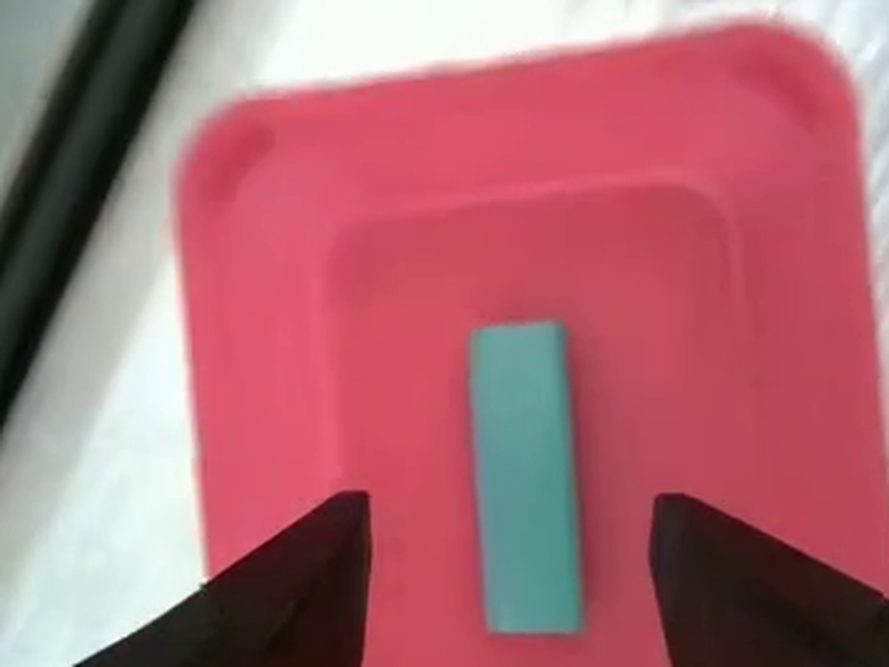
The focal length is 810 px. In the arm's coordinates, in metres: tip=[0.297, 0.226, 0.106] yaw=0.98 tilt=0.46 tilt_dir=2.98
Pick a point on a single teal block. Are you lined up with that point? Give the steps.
Single teal block: pixel (529, 474)
Where the gripper would land: (530, 500)
Error right in the picture ≈ 0.000 m
Error up in the picture ≈ 0.006 m
Picture right, in the arm's axes = (cos(yaw), sin(yaw)) = (cos(0.98), sin(0.98)) = (0.557, 0.830)
Picture up, in the arm's axes = (-sin(yaw), cos(yaw)) = (-0.830, 0.557)
Move = error right × picture right + error up × picture up = 0.000 × (0.557, 0.830) + 0.006 × (-0.830, 0.557) = (-0.005, 0.003) m
New position = tip + move = (0.297, 0.226) + (-0.005, 0.003) = (0.292, 0.229) m
Length of the move = √((-0.005)² + 0.003²) = 0.006 m
Lined up (within 0.02 m)? 0.006 < 0.02, so yes
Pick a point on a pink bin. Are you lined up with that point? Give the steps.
Pink bin: pixel (282, 314)
Where the gripper would land: (530, 500)
Error right in the picture ≈ -0.064 m
Error up in the picture ≈ 0.046 m
Picture right, in the arm's axes = (cos(yaw), sin(yaw)) = (cos(0.98), sin(0.98)) = (0.557, 0.830)
Picture up, in the arm's axes = (-sin(yaw), cos(yaw)) = (-0.830, 0.557)
Move = error right × picture right + error up × picture up = -0.064 × (0.557, 0.830) + 0.046 × (-0.830, 0.557) = (-0.074, -0.027) m
New position = tip + move = (0.297, 0.226) + (-0.074, -0.027) = (0.223, 0.199) m
Length of the move = √((-0.074)² + (-0.027)²) = 0.079 m
Lined up (within 0.02 m)? 0.079 ≥ 0.02, so no
